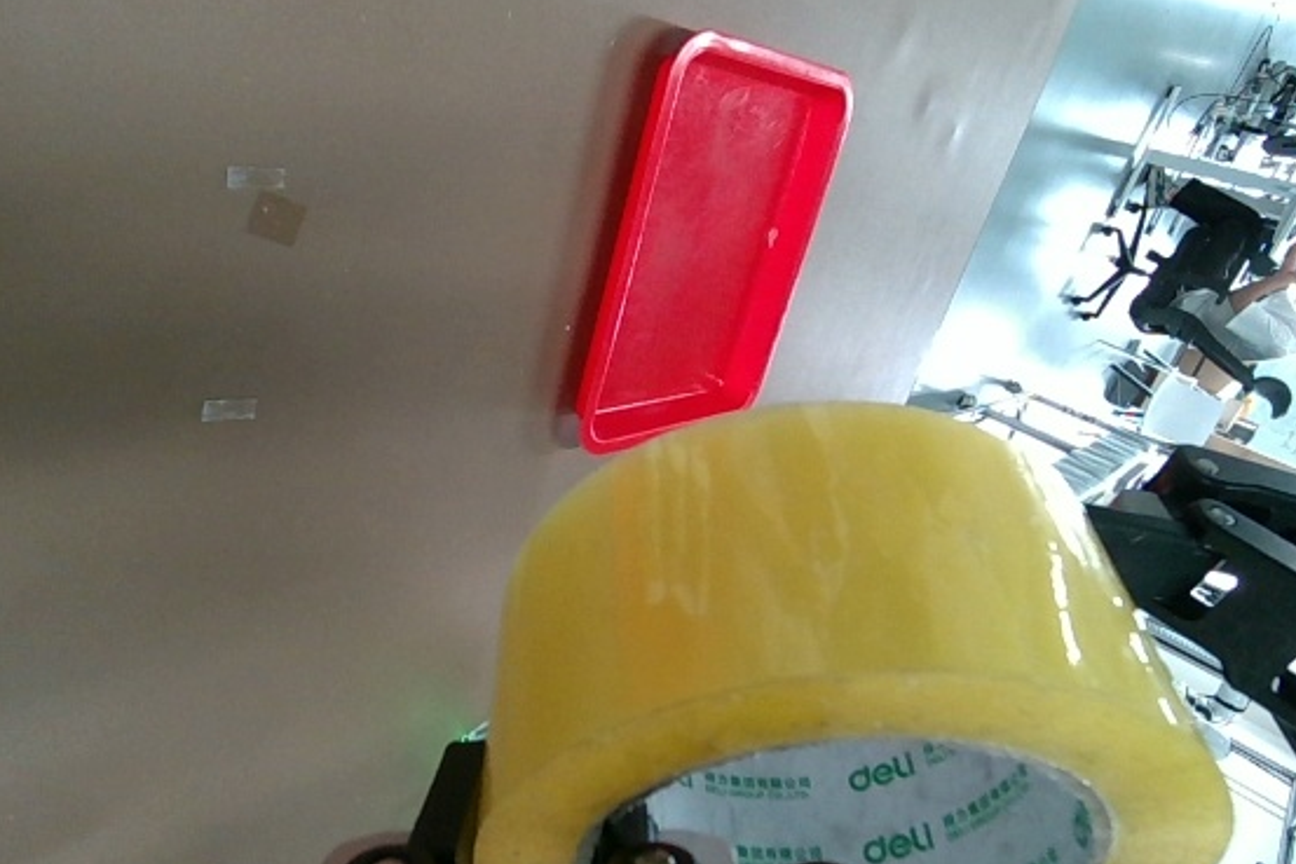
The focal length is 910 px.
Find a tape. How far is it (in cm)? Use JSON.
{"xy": [826, 633], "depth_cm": 10.2}
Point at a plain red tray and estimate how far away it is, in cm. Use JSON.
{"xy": [744, 134], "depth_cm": 74.4}
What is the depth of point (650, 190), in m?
0.67
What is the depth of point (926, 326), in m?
1.31
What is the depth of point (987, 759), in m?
0.16
